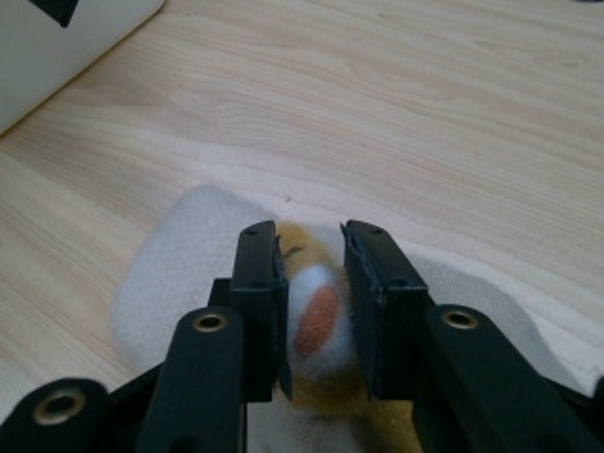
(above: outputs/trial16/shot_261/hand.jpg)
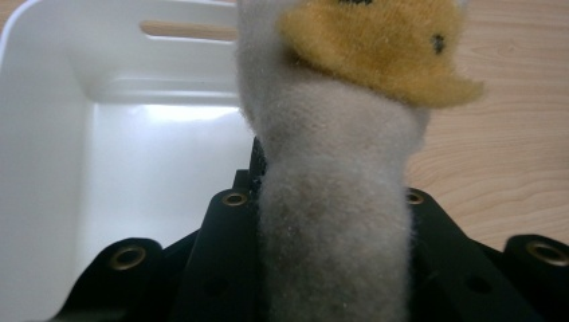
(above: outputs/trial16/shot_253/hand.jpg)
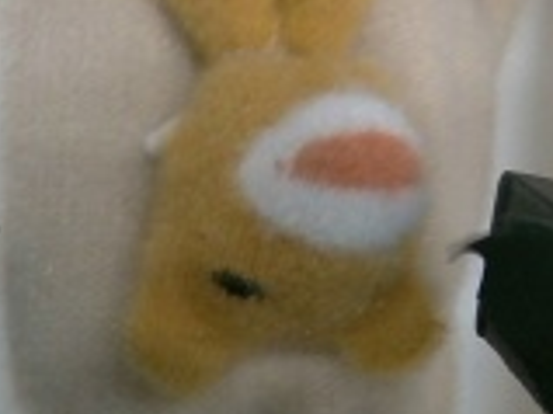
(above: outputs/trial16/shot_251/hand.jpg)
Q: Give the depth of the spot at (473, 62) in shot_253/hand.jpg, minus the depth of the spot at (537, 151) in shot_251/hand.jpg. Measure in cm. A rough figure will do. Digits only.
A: 19
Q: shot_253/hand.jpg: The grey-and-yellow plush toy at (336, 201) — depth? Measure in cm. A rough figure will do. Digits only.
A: 6
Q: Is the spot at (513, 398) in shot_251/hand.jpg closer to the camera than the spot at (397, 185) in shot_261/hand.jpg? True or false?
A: True
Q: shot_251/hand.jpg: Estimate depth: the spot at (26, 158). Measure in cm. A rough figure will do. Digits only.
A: 10
